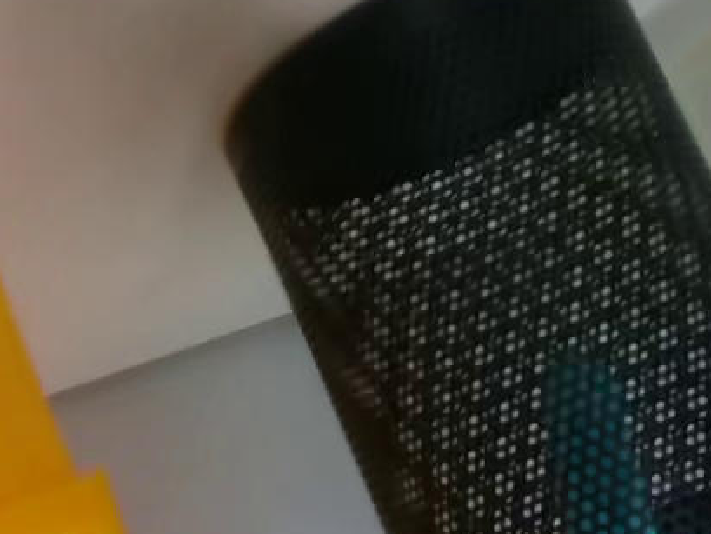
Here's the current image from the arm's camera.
What's the camera's distance to pixel (120, 254) (cm)? Roughly is fine.
=> 23 cm
Say the depth of pixel (392, 233). Use cm. Roughly is fine.
=> 16 cm
What depth would a depth sensor at the camera report for pixel (631, 300) (cm)? Roughly is fine.
=> 16 cm
What's the as-the-crow-flies distance from pixel (376, 124) to pixel (421, 380) (cm)? Roughly is fine.
=> 4 cm
Work out how far pixel (172, 399) is from the camera's viewpoint. Use cm. Roughly is fine.
=> 35 cm
Determine the distance from pixel (631, 300) to pixel (392, 233). Use cm. Roughly is fine.
=> 4 cm
what depth is pixel (421, 380) at
Use cm. Roughly is fine.
=> 16 cm
Quick one: depth of pixel (376, 124) (cm)? Roughly is fine.
=> 16 cm
